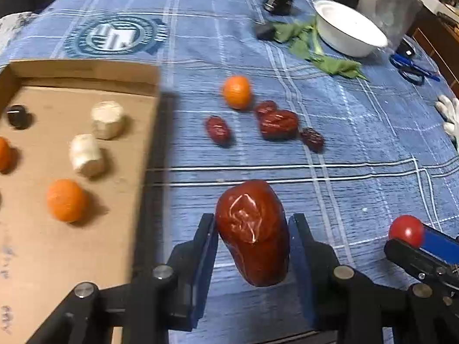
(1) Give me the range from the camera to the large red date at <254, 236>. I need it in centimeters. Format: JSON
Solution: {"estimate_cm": 9.8}
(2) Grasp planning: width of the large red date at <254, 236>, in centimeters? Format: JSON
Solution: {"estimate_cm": 2.6}
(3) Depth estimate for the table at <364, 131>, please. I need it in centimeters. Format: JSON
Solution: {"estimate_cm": 31.5}
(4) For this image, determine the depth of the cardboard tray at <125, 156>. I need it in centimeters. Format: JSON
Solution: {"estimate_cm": 21.4}
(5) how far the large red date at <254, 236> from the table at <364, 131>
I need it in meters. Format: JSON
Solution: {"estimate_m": 0.265}
